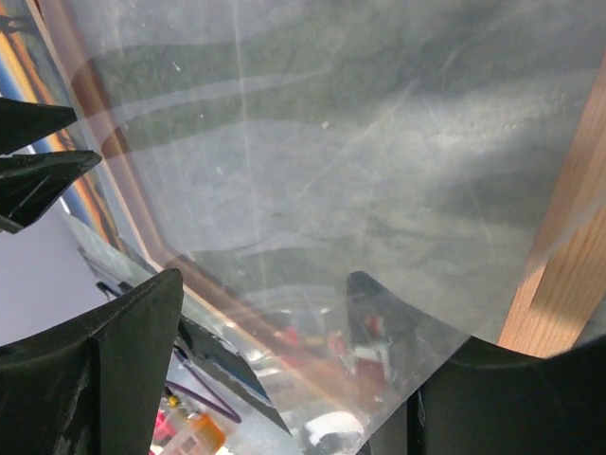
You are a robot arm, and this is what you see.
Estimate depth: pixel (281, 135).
roughly 192 mm

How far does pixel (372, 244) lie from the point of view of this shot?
roughly 192 mm

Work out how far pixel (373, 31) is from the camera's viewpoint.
roughly 133 mm

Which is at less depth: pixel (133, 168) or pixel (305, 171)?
pixel (305, 171)

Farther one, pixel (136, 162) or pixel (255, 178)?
pixel (136, 162)

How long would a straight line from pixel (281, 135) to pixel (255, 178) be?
roughly 43 mm

